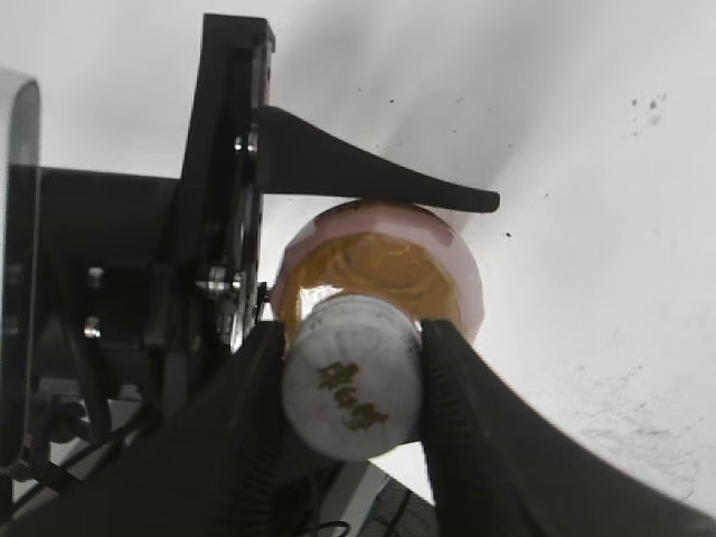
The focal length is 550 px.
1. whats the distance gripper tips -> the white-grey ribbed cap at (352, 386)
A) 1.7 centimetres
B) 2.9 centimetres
A) 1.7 centimetres
